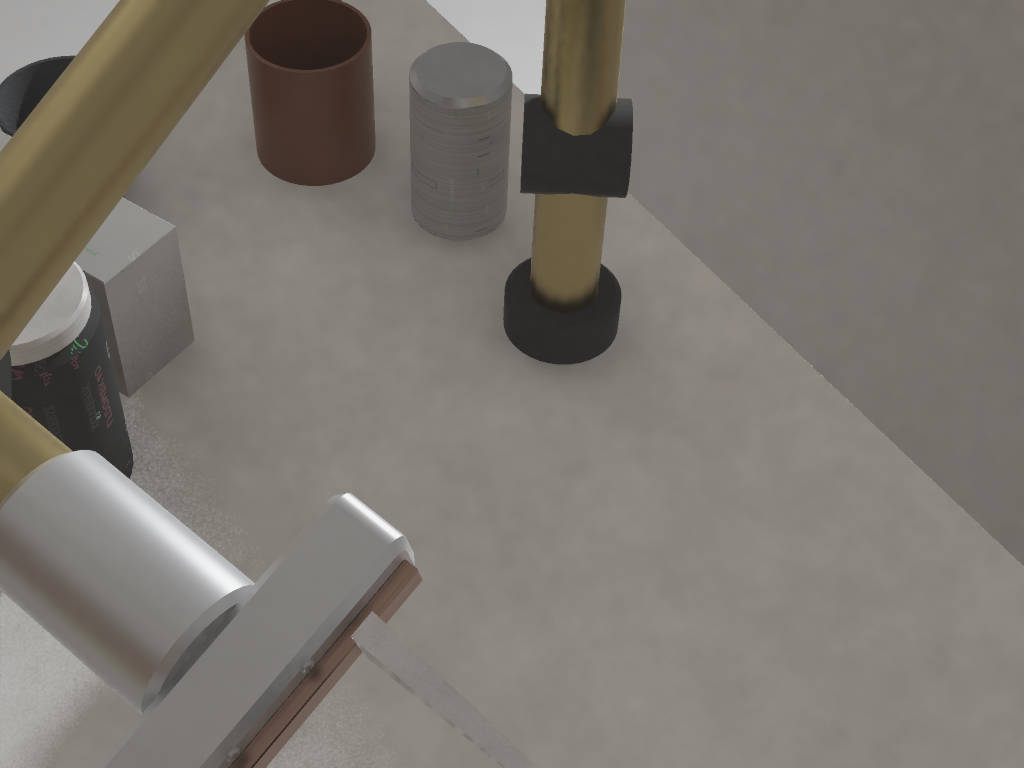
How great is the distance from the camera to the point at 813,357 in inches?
59.41

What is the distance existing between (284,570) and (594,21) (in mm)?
457

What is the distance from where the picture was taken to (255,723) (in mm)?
486

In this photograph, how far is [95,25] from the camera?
2.623 metres

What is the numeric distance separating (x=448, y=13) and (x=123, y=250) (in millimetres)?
1830

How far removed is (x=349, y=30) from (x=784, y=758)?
578mm

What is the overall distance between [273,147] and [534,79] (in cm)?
150.8

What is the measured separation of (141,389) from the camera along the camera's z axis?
997 mm

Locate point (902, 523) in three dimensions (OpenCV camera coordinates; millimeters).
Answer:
(231, 82, 949)

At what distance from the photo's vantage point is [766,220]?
4.860ft

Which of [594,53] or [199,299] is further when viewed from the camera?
[199,299]

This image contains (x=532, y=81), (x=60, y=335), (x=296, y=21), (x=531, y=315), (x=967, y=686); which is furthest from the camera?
(x=532, y=81)

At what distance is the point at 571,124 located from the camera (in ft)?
2.950

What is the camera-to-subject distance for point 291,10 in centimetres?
111.0

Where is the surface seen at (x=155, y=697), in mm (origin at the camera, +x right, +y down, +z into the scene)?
(-109, 96, 492)

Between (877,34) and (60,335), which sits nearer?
(60,335)

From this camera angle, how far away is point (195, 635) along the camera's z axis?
48.8cm
